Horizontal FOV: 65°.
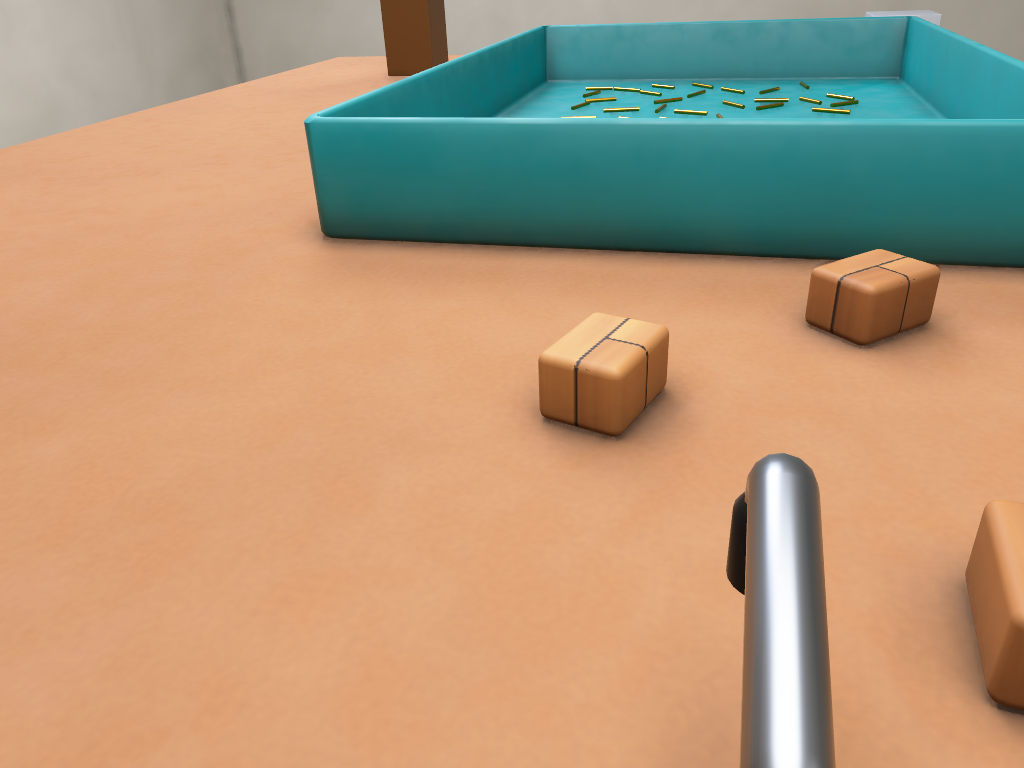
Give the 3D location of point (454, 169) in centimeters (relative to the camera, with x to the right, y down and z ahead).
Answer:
(-5.4, -20.1, 74.9)

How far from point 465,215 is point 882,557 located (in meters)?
0.517

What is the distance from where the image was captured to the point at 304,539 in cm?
39.3

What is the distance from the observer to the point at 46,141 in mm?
1381

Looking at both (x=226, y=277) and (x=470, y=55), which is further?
(x=470, y=55)

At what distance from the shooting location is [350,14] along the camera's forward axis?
400.8 centimetres

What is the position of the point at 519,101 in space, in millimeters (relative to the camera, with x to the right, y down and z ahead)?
(14, -525, 1481)

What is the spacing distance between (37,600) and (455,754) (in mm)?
214

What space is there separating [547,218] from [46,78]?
10.366 ft

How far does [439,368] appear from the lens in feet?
1.807

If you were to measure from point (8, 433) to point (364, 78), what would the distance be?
1.654m

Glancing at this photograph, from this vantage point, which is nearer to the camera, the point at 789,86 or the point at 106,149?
the point at 106,149

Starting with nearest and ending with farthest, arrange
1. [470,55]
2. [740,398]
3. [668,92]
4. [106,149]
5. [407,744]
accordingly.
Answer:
[407,744]
[740,398]
[470,55]
[106,149]
[668,92]

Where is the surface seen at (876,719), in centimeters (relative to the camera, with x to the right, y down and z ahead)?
(13.2, 12.1, 28.8)

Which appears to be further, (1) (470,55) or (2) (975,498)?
(1) (470,55)

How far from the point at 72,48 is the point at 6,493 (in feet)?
11.302

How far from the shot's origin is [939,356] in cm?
53.5

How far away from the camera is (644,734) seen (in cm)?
28.7

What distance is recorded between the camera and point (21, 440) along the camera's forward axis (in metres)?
0.489

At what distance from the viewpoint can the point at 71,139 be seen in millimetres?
1388

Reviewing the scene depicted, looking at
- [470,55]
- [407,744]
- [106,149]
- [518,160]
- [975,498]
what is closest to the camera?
[407,744]

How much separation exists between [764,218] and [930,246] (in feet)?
0.453

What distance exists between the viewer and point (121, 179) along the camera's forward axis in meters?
1.101
